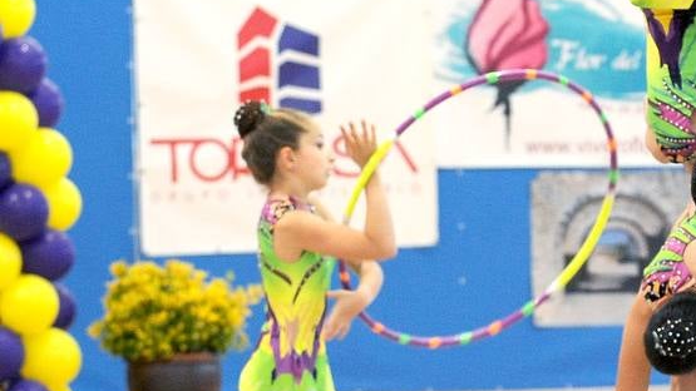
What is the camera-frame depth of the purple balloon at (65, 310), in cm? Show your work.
Edge pixels: (66, 288), (65, 330)
True span across the line of sight ≈ 15.6 cm
Span in pixels = √((66 − 65)² + (330 − 288)²) = 42 px
Focal length ≈ 4170 px
Depth = focal length × true span ÷ span in pixels = 4170 × 15.6 ÷ 42 = 1548.9 cm
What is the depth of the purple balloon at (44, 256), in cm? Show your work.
Edge pixels: (22, 256), (74, 256)
True span across the line of sight ≈ 19.4 cm
Span in pixels = 74 − 22 = 52 px
Depth = focal length × true span ÷ span in pixels = 4170 × 19.4 ÷ 52 = 1555.7 cm
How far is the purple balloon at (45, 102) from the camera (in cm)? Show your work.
Edge pixels: (43, 78), (57, 126)
True span across the line of sight ≈ 18.5 cm
Span in pixels = √((57 − 43)² + (126 − 78)²) = 50 px
Depth = focal length × true span ÷ span in pixels = 4170 × 18.5 ÷ 50 = 1542.9 cm
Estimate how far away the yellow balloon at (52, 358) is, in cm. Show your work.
Edge pixels: (52, 328), (52, 389)
True span across the line of sight ≈ 22.5 cm
Span in pixels = 389 − 328 = 61 px
Depth = focal length × true span ÷ span in pixels = 4170 × 22.5 ÷ 61 = 1538.1 cm
